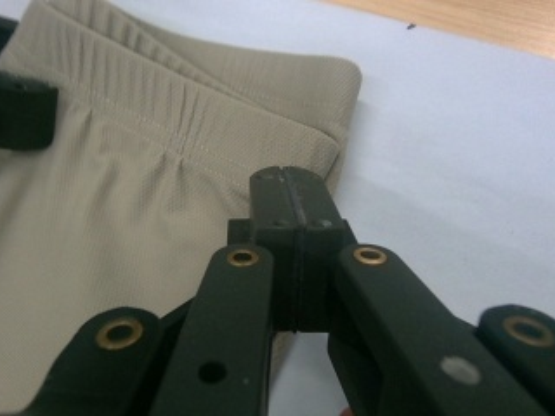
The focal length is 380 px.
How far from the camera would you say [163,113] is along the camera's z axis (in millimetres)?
131

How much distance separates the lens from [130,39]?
14.2 centimetres

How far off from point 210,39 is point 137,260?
0.110 metres

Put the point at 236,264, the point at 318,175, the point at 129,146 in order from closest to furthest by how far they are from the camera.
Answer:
the point at 236,264
the point at 318,175
the point at 129,146

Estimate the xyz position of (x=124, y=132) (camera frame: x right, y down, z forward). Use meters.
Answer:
(-0.056, -0.028, 0.135)

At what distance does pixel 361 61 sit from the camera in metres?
0.150

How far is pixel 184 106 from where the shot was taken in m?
0.129

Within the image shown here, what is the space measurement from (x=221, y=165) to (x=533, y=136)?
101 millimetres

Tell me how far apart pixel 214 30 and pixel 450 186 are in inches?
4.81

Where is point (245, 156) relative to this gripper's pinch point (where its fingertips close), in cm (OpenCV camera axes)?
(-1.3, -2.3, 0.6)

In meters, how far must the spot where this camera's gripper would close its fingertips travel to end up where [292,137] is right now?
0.028

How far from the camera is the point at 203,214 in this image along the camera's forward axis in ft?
0.378

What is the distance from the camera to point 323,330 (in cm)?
8.4

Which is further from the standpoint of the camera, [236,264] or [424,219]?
[424,219]

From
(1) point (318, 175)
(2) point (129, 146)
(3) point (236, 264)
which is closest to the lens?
(3) point (236, 264)

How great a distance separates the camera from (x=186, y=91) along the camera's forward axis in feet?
0.426

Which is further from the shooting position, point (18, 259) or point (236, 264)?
point (18, 259)

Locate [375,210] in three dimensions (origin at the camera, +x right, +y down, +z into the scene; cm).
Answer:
(3.0, 0.1, 12.0)

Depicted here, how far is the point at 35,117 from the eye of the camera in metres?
0.110

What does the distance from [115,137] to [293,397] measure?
10.5 centimetres

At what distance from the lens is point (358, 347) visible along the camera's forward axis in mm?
73

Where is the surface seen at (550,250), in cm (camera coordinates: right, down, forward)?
(7.6, 1.2, 10.9)

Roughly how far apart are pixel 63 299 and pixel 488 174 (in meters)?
0.135

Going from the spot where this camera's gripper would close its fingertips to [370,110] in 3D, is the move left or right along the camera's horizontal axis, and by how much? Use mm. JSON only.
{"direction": "right", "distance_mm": 31}

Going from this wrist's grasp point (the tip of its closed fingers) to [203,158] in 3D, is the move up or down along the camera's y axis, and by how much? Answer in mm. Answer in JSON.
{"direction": "up", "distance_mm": 23}

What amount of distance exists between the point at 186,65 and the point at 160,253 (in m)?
0.072

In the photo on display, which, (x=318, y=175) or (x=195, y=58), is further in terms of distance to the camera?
(x=195, y=58)
